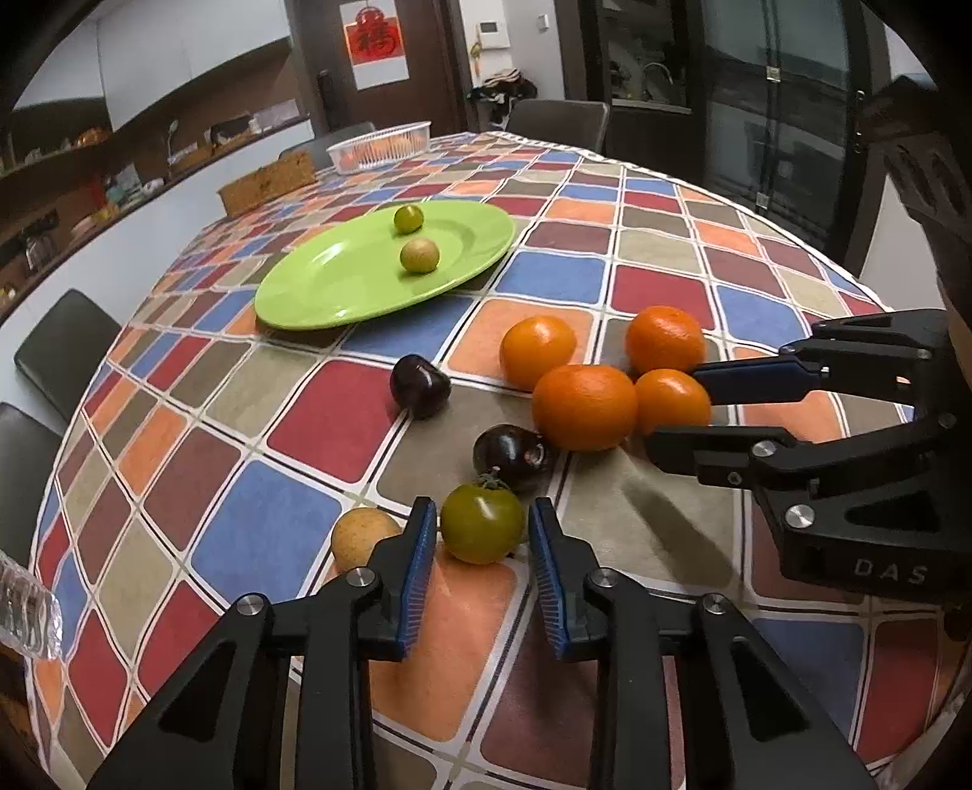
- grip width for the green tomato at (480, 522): 2.8 centimetres.
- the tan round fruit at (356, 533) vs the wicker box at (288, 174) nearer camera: The tan round fruit.
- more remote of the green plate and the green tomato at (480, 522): The green plate.
